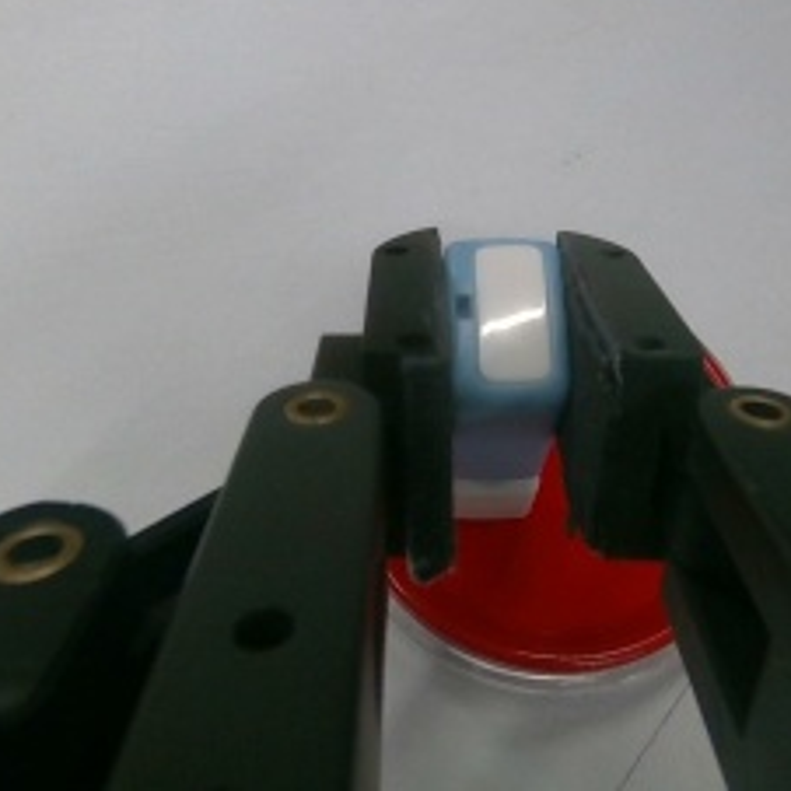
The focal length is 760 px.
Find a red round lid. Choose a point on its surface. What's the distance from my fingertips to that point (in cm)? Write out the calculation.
Where the fingertips would meet: pixel (478, 338), depth ~ 10.8 cm
Red round lid: pixel (544, 607), depth ~ 12.6 cm
Forward = object depth - fingertip depth = 12.6 - 10.8 = 1.8 cm
Right of the fingertips ~ 1.2 cm
Down from the fingertips ~ 4.4 cm
Straight-line distance = sqrt(forward**2 + right**2 + down**2) = sqrt(1.8**2 + 1.2**2 + 4.4**2) = 4.9 cm
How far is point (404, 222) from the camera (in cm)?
17.2
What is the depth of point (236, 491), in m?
0.066
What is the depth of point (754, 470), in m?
0.069
